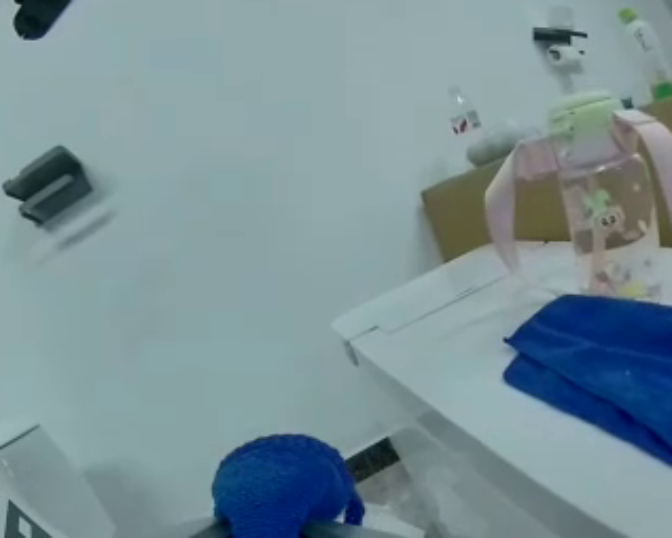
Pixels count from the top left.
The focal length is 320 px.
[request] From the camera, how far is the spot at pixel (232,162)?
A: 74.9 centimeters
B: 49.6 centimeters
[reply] A
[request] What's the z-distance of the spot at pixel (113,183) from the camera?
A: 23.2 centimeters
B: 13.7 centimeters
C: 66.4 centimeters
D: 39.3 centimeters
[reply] C
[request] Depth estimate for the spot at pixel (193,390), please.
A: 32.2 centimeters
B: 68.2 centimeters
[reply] B
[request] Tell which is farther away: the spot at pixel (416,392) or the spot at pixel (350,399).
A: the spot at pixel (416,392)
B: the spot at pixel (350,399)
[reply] B
